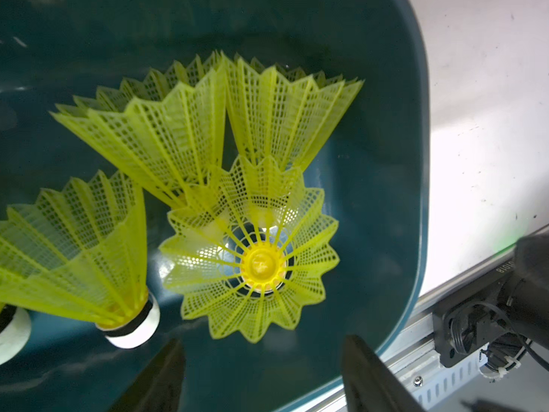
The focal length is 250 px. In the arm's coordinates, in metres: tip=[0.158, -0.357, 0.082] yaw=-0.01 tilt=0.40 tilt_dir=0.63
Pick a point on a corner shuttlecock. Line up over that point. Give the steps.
Corner shuttlecock: at (252, 254)
Spot straight below the gripper: (242, 291)
Error right in the picture ≈ 0.007 m
Error up in the picture ≈ 0.017 m
Picture right, in the arm's axes = (cos(yaw), sin(yaw)) = (cos(-0.01), sin(-0.01)) = (1.000, -0.010)
Picture up, in the arm's axes = (-sin(yaw), cos(yaw)) = (0.010, 1.000)
Move = error right × picture right + error up × picture up = 0.007 × (1.000, -0.010) + 0.017 × (0.010, 1.000) = (0.007, 0.017) m
Goal = tip + move = (0.158, -0.357) + (0.007, 0.017) = (0.165, -0.340) m
Length of the move = √(0.007² + 0.017²) = 0.018 m
Lined up before moving (within 0.02 m)? 0.018 < 0.02, so yes
